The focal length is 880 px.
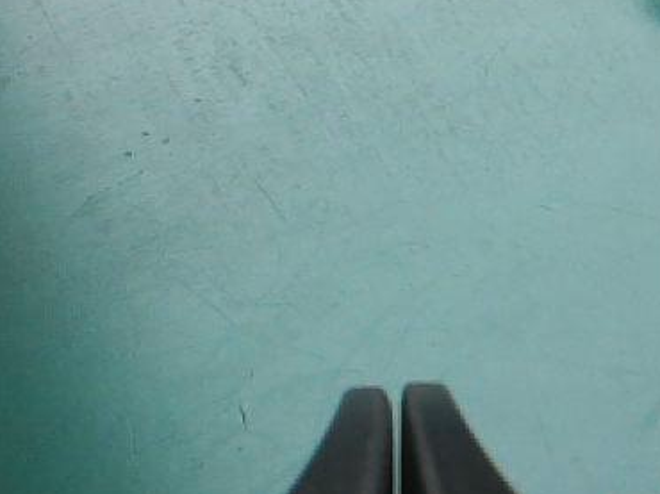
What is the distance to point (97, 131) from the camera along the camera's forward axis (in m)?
0.411

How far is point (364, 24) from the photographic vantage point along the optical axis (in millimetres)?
451

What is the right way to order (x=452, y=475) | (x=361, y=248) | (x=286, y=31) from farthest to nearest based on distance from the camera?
(x=286, y=31)
(x=361, y=248)
(x=452, y=475)

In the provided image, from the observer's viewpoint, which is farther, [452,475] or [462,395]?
[462,395]

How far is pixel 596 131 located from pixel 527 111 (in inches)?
1.31

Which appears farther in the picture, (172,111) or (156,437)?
(172,111)

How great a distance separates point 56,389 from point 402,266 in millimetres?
137

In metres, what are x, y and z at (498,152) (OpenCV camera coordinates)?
(0.076, -0.043, 0.391)

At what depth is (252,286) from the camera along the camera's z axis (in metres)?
0.354

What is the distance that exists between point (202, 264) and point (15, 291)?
0.238ft

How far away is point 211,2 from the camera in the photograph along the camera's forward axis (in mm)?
466

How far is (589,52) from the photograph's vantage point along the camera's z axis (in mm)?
430

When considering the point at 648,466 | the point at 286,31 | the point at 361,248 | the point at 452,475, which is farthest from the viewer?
the point at 286,31

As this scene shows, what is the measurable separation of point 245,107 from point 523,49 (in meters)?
0.142

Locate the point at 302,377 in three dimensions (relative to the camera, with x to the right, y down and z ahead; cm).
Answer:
(-1.0, 4.8, 32.9)

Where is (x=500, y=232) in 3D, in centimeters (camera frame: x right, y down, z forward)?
(7.1, -0.6, 36.3)

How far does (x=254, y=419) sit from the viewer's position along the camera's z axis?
0.320m

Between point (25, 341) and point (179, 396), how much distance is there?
0.213 feet

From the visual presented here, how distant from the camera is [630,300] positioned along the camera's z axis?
13.36 inches

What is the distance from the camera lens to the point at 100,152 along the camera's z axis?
403 mm

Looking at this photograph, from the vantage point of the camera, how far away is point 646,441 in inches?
11.97

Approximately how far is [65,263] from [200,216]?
0.056 metres

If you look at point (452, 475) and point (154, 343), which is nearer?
point (452, 475)
